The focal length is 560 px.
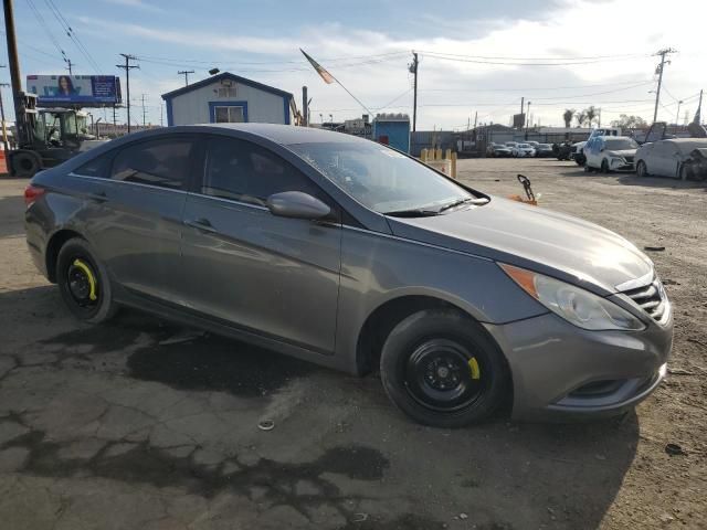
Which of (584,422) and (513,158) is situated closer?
(584,422)

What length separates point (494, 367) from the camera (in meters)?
2.79

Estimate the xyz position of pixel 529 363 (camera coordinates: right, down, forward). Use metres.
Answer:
(0.85, 0.48, 2.67)

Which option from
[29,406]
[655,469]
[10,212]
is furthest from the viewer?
[10,212]

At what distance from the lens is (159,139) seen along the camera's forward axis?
408 cm

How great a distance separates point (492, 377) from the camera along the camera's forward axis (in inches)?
111

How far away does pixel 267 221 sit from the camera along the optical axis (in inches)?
132

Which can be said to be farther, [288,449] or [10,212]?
[10,212]

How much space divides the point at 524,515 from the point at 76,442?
2.23m

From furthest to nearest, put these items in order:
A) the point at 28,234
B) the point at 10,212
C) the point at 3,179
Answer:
the point at 3,179, the point at 10,212, the point at 28,234

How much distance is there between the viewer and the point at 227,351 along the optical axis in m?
4.05

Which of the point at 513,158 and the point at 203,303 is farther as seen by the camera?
the point at 513,158

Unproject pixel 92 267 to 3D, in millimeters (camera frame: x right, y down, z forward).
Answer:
(-2079, 22, 4422)

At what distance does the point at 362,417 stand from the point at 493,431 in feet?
2.37

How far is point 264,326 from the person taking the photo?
11.3 ft

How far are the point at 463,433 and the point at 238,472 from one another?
1.19 m

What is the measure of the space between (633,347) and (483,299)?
2.44ft

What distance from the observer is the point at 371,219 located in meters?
3.08

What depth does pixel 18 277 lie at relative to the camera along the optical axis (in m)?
5.96

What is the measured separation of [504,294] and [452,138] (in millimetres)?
68672

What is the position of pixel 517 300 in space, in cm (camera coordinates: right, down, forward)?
(79, 17, 269)

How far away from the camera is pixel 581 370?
2.62 m

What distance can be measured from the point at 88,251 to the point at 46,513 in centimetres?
243
